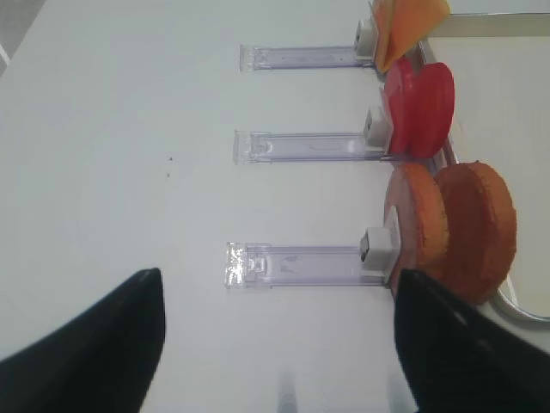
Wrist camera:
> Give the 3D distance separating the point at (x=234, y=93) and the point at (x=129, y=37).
17.4 centimeters
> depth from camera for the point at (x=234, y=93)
46.3 centimeters
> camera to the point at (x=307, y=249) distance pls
34.7 centimeters
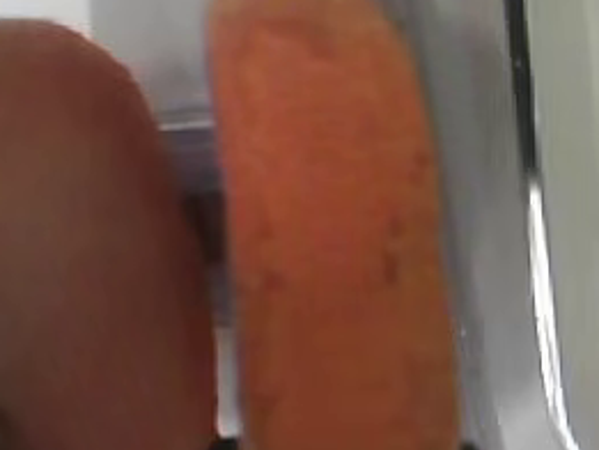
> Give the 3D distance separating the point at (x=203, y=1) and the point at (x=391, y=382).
9.9 centimeters
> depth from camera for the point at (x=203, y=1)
17.0 centimeters
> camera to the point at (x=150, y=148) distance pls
16.5 centimeters
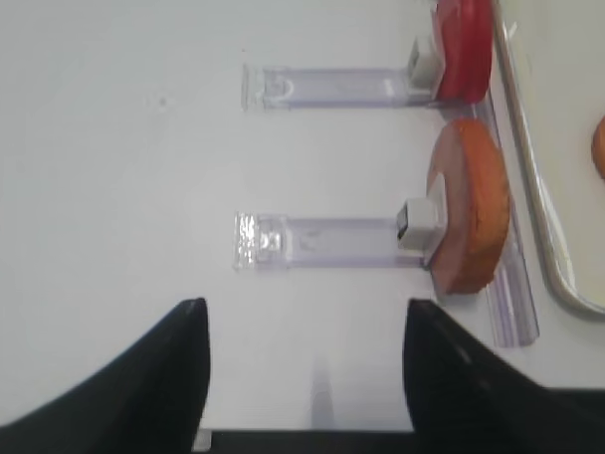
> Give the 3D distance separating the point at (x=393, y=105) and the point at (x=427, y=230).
12.8 centimeters
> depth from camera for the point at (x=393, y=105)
37.0 centimeters
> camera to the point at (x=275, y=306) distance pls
31.0 centimeters
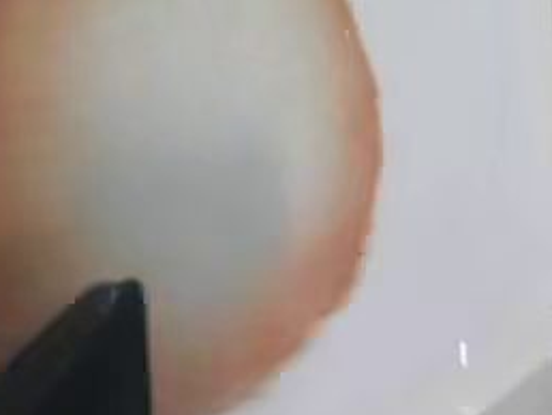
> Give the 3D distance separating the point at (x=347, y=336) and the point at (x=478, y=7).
8.2 centimeters
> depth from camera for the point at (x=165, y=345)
17.0 centimeters
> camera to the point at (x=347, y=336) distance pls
22.9 centimeters
